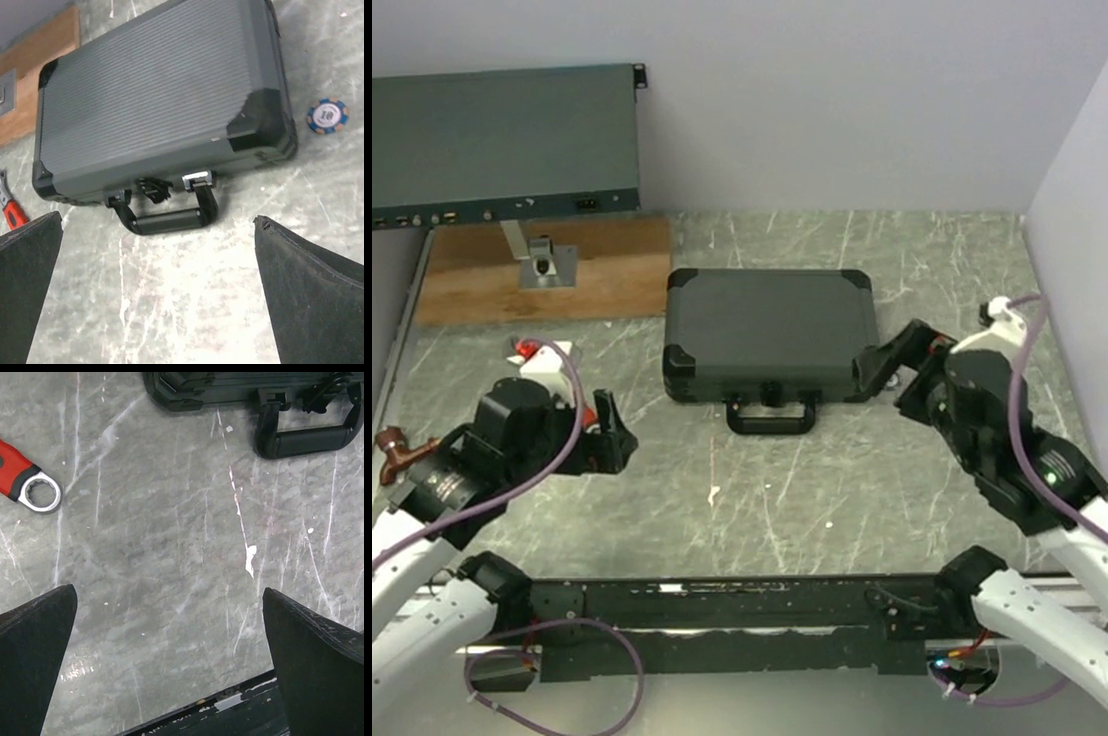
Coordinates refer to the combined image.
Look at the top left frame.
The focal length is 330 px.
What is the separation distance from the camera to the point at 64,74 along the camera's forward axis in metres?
0.45

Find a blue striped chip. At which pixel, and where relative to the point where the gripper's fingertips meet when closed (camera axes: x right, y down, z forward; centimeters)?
[327,116], offset (17.1, -9.0, 21.8)

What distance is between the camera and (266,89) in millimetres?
299

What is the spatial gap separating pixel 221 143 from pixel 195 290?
190mm

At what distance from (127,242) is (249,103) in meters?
0.26

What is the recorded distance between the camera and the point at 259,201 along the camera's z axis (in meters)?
0.38

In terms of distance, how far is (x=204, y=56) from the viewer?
340 millimetres

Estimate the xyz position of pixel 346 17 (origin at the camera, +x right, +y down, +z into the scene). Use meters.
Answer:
(0.186, -0.188, 0.379)

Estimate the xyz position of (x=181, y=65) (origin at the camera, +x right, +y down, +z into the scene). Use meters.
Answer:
(-0.002, -0.125, 0.352)

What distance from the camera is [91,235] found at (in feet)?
1.63

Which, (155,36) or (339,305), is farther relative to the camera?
(155,36)

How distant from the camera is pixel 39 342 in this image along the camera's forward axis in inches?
19.95

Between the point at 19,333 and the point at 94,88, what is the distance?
0.35 meters

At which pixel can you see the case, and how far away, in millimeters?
(151, 106), 360 millimeters

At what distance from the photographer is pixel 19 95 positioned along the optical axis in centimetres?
64.6

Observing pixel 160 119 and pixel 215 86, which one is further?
pixel 160 119

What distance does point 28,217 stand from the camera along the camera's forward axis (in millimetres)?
577

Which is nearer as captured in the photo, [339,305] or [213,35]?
[339,305]

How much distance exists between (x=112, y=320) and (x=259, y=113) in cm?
34.0
